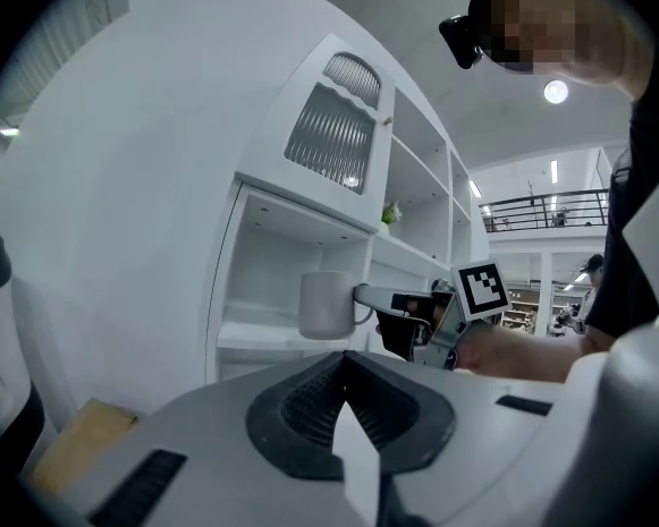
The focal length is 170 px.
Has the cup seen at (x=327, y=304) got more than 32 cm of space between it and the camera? no
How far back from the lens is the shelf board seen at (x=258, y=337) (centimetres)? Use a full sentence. The shelf board seen at (x=258, y=337) sits 27.6 cm from the camera.
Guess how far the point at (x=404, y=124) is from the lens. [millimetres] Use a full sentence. Seen from the camera, the point at (x=404, y=124) lies at a depth of 600 mm.
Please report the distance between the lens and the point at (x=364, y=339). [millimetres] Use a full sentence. The range from the camera to the point at (x=364, y=339) is 674 mm.
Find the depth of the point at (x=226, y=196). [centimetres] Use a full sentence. The distance between the lens and the point at (x=226, y=196) is 23.1 cm.
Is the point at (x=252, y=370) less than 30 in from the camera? yes
